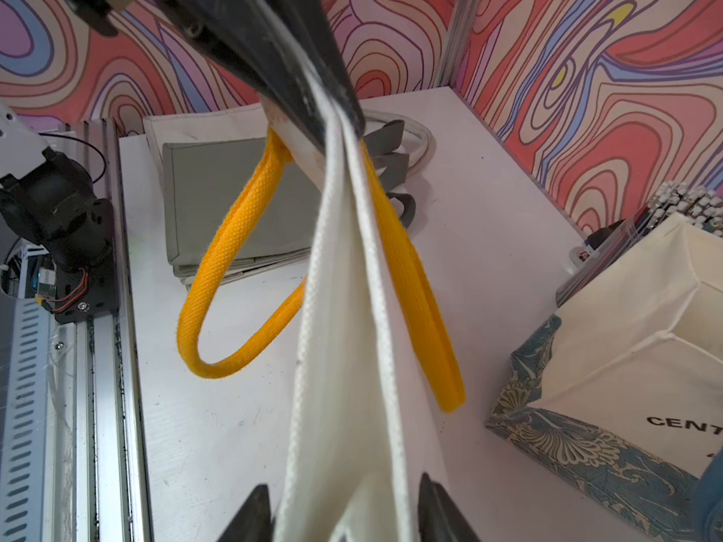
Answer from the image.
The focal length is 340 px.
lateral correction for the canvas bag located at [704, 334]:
Right.
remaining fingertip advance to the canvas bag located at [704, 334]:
7.6 in.
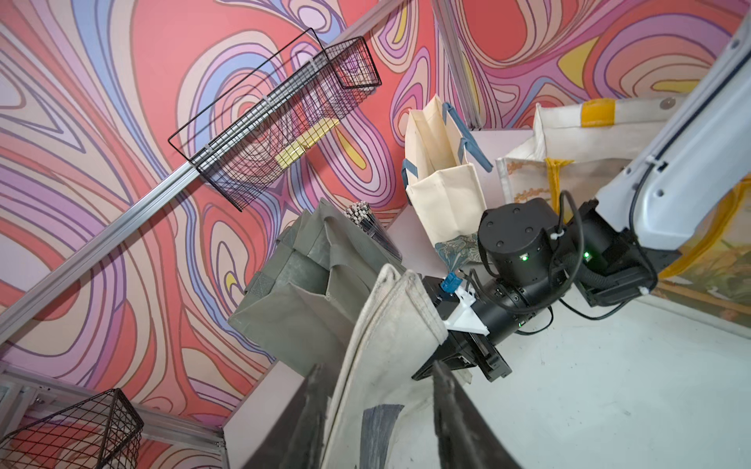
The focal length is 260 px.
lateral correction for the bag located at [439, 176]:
Right.
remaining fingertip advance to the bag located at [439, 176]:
15.0 in.
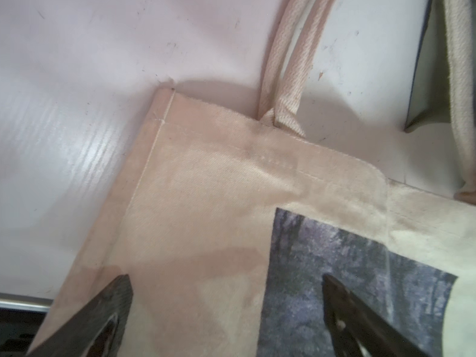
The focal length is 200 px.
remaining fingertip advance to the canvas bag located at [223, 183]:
1.7 in.
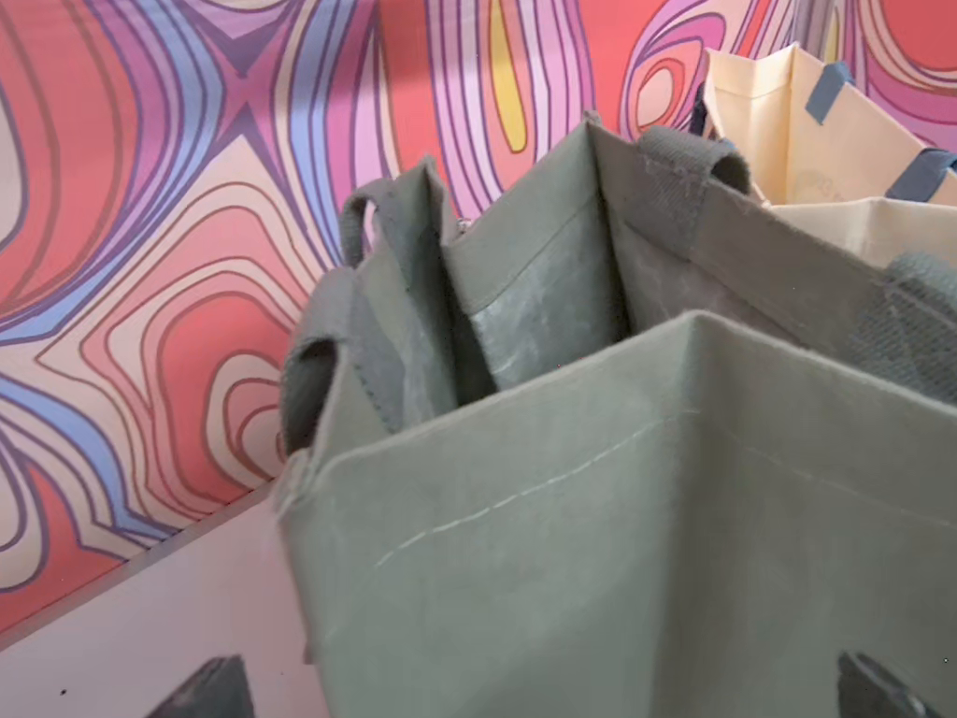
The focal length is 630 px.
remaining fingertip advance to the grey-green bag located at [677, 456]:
3.0 in.
